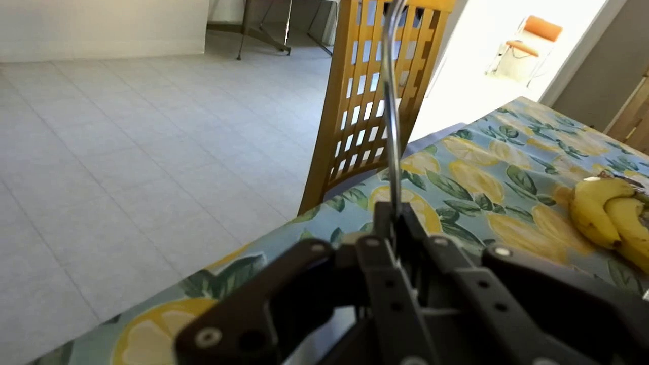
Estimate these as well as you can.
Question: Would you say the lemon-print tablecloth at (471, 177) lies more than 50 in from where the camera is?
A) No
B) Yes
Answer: A

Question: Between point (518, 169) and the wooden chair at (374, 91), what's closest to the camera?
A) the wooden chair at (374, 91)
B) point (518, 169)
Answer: B

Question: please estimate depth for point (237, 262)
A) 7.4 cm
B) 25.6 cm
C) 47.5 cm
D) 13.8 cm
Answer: B

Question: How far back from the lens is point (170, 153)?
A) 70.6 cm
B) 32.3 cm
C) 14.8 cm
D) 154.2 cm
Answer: D

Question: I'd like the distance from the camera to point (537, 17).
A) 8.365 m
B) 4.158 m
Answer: B

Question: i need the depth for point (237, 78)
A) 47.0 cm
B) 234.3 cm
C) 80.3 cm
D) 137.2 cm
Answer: B

